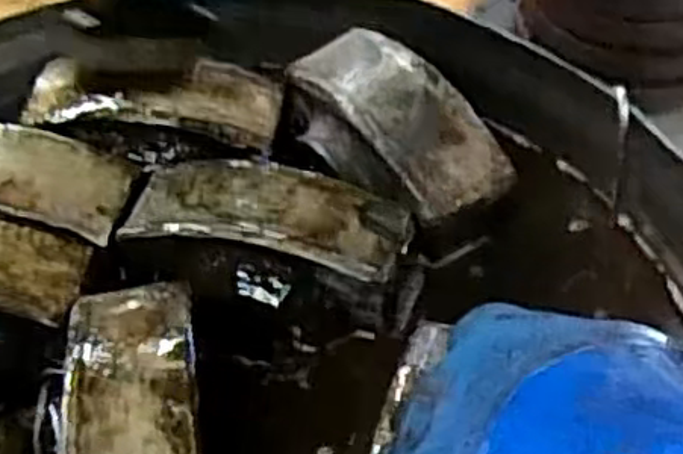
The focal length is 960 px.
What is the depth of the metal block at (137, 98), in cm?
59.0
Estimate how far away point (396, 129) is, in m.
0.553
